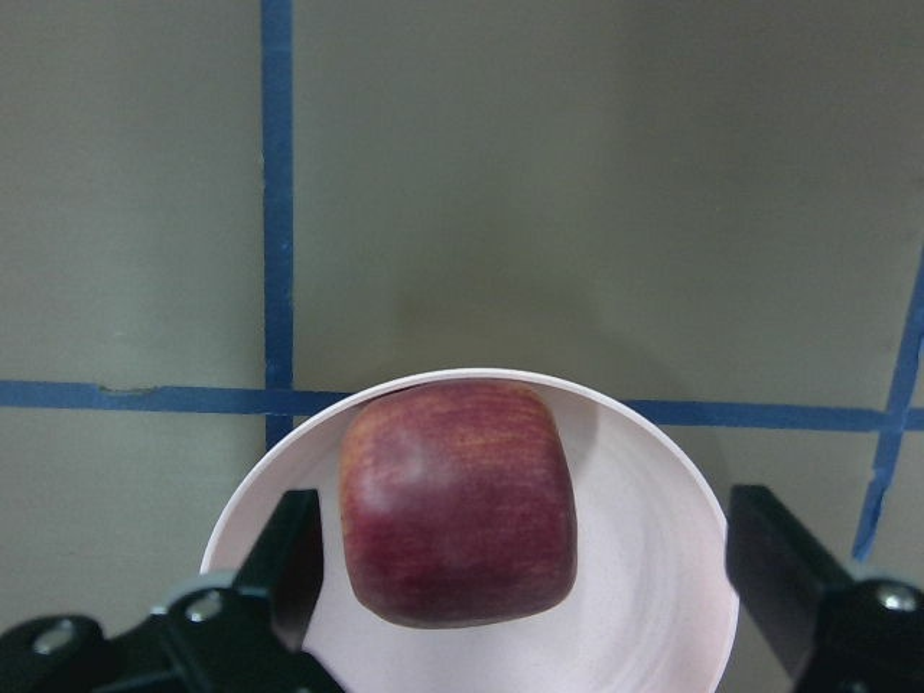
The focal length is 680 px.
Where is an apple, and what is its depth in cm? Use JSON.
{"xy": [459, 520], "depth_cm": 17.9}
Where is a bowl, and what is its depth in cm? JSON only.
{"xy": [646, 620], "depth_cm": 27.3}
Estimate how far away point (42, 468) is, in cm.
24.7
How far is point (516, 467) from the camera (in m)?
0.18
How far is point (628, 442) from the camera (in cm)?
24.3
